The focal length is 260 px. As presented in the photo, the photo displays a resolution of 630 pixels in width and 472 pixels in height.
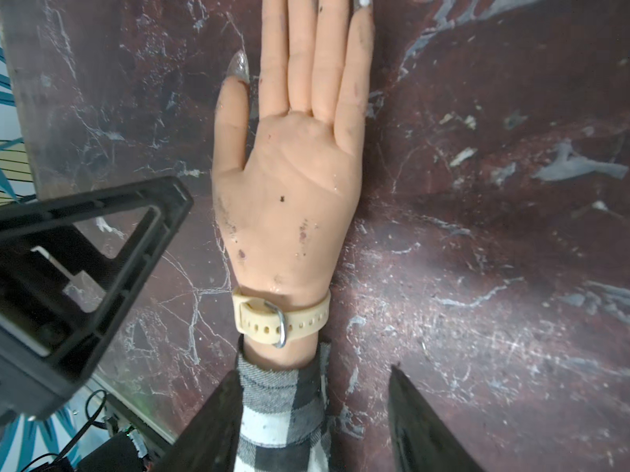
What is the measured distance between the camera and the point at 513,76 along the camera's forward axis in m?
0.107

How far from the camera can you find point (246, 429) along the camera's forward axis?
0.152m

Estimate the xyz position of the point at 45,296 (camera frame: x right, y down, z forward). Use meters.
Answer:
(-0.095, 0.020, 0.093)

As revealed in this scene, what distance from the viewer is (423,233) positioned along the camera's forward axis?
0.137 meters

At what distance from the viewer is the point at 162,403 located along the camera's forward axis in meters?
0.338

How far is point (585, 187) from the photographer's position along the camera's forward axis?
10.3 centimetres

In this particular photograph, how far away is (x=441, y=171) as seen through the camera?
12.8cm

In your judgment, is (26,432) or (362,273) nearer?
(362,273)

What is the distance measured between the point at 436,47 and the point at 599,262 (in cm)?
10.7

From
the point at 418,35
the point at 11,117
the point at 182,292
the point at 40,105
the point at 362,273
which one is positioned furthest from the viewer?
the point at 11,117

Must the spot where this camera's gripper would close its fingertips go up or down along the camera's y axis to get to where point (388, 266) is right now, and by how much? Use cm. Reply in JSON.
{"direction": "up", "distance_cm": 3.3}

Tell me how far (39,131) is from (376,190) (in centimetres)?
49.7

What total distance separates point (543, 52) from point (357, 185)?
8.4cm

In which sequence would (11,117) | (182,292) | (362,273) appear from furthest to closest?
(11,117) → (182,292) → (362,273)

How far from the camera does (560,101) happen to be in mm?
102

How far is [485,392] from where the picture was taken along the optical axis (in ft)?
0.452

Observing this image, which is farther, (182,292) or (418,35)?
(182,292)

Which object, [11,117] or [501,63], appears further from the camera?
[11,117]

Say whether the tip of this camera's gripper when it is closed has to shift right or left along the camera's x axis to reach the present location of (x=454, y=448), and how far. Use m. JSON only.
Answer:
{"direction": "right", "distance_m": 0.033}

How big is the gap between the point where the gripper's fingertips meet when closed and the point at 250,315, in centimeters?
5.6

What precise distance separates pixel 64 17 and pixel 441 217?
41.8 centimetres

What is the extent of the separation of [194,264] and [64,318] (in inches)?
5.92

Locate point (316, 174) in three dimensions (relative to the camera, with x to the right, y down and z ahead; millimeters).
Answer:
(1, -27, 124)

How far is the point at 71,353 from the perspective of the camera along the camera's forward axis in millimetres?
94

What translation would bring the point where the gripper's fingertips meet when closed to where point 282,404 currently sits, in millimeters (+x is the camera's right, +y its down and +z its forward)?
(-18, 39, 55)

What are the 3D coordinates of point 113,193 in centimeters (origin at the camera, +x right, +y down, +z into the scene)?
(-8.0, -1.6, 10.5)
